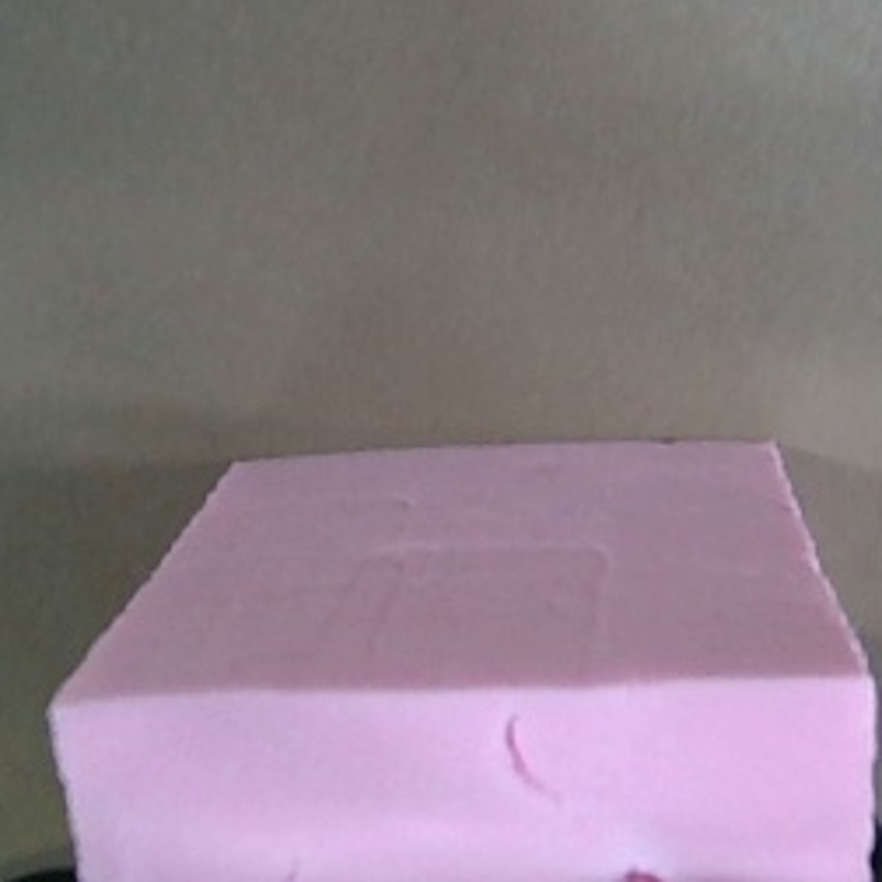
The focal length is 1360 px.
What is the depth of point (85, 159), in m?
0.151
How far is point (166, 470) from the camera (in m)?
0.157
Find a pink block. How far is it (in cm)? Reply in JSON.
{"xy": [467, 757], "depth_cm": 9.9}
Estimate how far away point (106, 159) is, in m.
0.151
